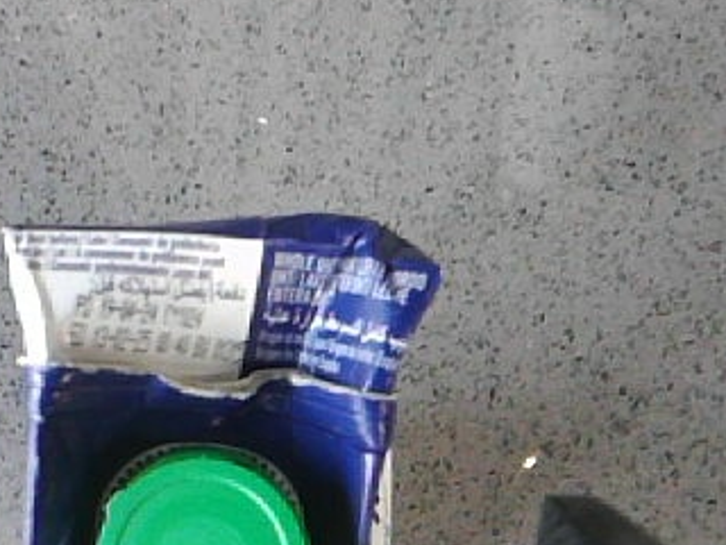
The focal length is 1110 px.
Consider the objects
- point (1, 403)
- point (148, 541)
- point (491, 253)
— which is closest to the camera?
point (148, 541)

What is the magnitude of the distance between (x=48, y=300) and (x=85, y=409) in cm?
1.7

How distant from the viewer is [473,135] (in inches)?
15.76

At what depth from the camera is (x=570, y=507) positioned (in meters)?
0.110

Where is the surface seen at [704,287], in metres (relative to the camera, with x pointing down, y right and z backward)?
(0.005, 0.115, -0.393)

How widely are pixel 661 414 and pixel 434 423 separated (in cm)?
7.5

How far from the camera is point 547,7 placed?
0.417 metres

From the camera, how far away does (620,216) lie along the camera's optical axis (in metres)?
0.397

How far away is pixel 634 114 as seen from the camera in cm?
40.8

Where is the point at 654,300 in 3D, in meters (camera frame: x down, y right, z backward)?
(0.010, 0.098, -0.390)

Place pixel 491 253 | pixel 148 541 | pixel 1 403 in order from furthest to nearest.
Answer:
pixel 491 253 → pixel 1 403 → pixel 148 541

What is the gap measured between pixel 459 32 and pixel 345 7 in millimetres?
42

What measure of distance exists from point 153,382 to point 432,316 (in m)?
0.219

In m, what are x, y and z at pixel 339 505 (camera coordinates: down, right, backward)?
(0.036, -0.004, -0.170)

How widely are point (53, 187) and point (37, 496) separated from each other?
232mm

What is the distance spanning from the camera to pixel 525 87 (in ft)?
1.337

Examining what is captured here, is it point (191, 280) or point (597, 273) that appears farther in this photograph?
point (597, 273)

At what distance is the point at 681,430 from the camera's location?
37.8cm

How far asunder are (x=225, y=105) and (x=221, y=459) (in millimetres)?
247

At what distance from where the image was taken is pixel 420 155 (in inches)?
15.61

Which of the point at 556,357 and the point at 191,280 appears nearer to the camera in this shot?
the point at 191,280

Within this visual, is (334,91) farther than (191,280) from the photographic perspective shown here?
Yes

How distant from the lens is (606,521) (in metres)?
0.107
